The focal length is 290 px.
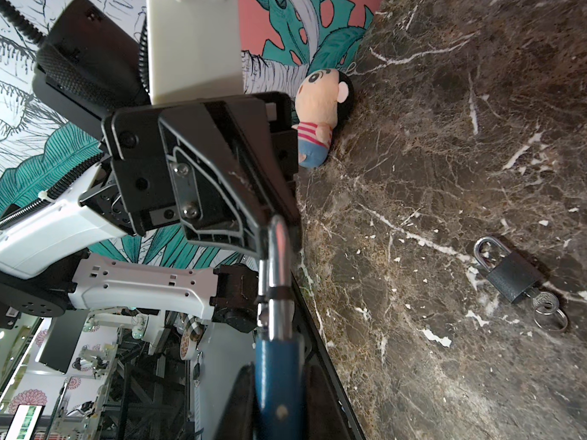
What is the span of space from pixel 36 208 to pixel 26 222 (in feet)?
0.054

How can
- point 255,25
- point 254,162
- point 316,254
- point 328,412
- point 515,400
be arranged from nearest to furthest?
point 328,412 < point 254,162 < point 515,400 < point 316,254 < point 255,25

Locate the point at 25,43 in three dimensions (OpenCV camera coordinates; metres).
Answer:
(-0.471, -0.291, 0.472)

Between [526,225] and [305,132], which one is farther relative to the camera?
[305,132]

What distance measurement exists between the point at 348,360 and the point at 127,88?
0.371m

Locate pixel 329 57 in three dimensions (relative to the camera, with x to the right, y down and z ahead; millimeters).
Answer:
(80, -344, 653)

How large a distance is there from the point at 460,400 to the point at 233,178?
0.286 m

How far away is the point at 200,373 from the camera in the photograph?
80.9cm

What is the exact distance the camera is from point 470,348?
0.892 ft

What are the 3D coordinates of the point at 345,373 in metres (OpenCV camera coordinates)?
(0.066, 0.187, 0.381)

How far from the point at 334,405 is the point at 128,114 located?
134 millimetres

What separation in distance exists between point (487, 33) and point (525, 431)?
15.07 inches

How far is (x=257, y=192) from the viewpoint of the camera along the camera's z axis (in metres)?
0.111

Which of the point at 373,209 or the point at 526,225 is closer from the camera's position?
the point at 526,225

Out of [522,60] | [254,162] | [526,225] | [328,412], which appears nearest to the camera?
[328,412]

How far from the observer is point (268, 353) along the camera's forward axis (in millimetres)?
73

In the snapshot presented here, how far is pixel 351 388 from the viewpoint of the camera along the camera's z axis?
0.367 metres

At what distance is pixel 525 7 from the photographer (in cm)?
32.5

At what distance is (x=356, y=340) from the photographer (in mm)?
383

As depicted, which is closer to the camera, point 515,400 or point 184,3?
point 184,3

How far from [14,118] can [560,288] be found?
0.825 meters

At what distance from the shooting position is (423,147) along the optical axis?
1.262 ft

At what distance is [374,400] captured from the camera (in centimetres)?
33.6
